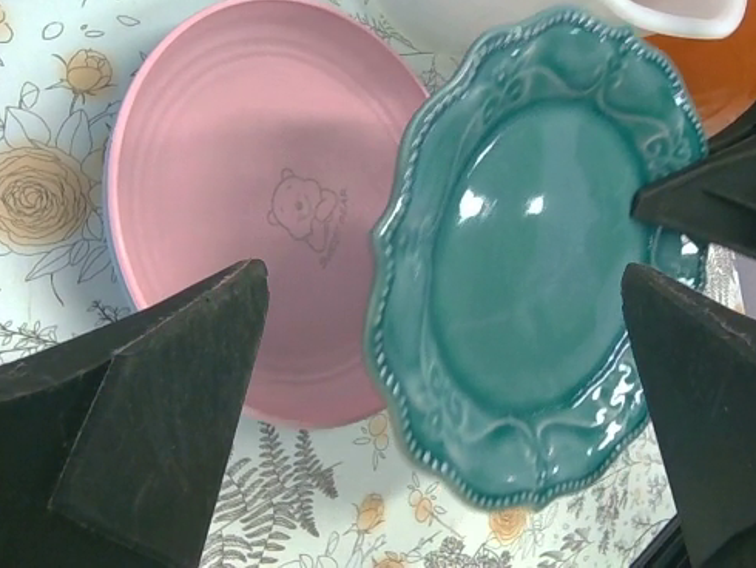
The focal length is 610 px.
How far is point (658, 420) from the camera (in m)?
0.125
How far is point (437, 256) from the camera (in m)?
0.221
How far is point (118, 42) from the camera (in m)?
0.259
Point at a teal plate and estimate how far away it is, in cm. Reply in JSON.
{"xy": [508, 236], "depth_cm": 25.0}
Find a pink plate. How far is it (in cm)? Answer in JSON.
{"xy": [264, 119], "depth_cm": 28.6}
